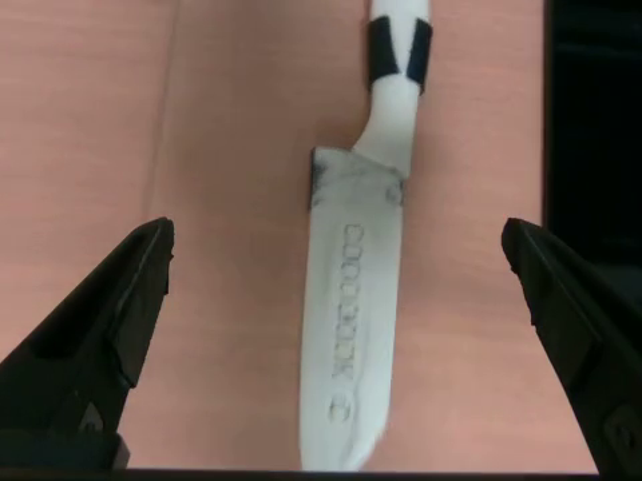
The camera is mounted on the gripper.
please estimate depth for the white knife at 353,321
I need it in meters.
Maybe 0.214 m.

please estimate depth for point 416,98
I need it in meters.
Maybe 0.232 m.

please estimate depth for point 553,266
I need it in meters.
Maybe 0.101 m.

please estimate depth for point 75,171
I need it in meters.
Maybe 0.224 m.

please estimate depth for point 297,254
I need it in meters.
Maybe 0.228 m.

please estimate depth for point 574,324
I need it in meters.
Maybe 0.090 m.

